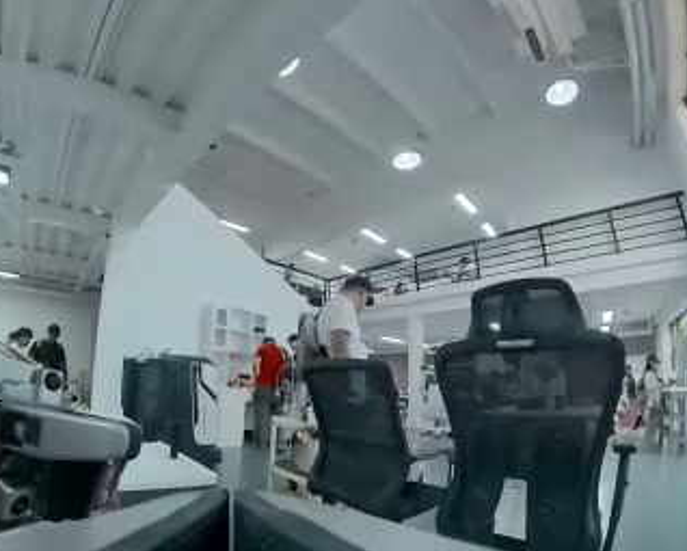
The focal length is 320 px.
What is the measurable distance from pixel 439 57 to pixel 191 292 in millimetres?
4776

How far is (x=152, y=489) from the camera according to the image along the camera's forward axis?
87.6 cm

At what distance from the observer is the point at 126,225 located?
2807 millimetres

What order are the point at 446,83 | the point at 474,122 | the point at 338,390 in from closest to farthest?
the point at 338,390 → the point at 446,83 → the point at 474,122

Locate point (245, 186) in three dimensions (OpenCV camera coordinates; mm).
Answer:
(-1950, -1894, 6572)

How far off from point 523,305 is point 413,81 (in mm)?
5056

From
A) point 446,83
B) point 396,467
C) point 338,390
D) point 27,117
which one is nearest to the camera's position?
point 396,467

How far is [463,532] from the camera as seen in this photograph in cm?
81.5

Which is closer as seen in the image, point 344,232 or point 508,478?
point 508,478

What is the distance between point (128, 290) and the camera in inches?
111.21

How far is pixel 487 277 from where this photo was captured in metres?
5.894

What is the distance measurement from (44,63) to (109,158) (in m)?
0.996

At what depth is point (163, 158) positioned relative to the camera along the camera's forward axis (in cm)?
206.3

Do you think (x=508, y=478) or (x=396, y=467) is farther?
(x=396, y=467)

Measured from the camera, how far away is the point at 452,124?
227.96 inches

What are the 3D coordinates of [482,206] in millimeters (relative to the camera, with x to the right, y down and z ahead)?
(2549, -1268, 6157)

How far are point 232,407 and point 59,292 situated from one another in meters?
3.377

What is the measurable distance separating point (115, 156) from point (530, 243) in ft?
19.945

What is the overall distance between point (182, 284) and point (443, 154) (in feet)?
17.022

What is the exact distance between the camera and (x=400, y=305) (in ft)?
21.883

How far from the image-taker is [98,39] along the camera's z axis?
1.246m

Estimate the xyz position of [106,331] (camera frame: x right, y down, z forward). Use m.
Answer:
(-2.194, 0.483, 2.478)
